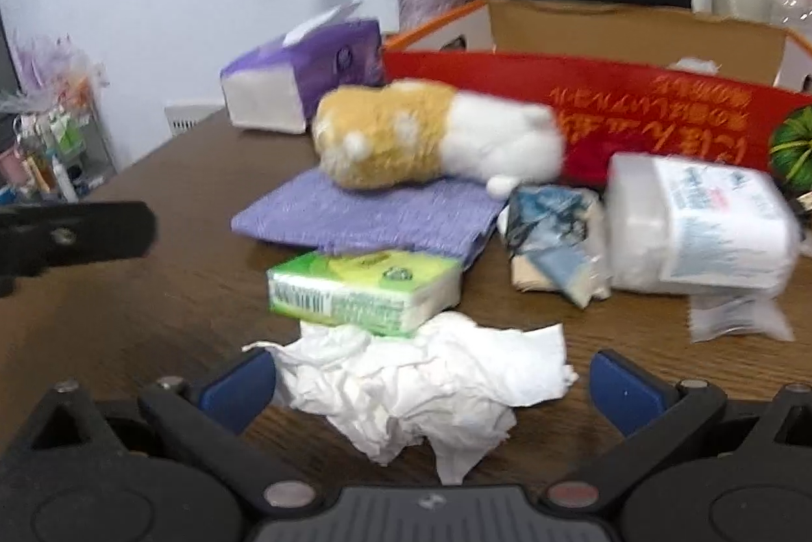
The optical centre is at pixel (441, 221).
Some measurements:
What are the coordinates, in millimeters, of the small crinkled packet in a camera-centered frame with axes x forward, y left, z up?
Answer:
(199, -50, 1)
What is the position of the plastic-wrapped white roll in millimeters, measured from the camera along the axes x forward, y left, z up?
Answer:
(166, -104, 5)
Could you estimate the x, y, z coordinates of the crumpled tissue relative to the camera? I'd like them in millimeters, and the axes are x forward, y left, z up.
Answer:
(129, 2, -43)
Tell me the coordinates of the orange-and-white plush toy in the camera's frame of reference, where the axes are x forward, y left, z up, in millimeters.
Answer:
(256, 1, 52)
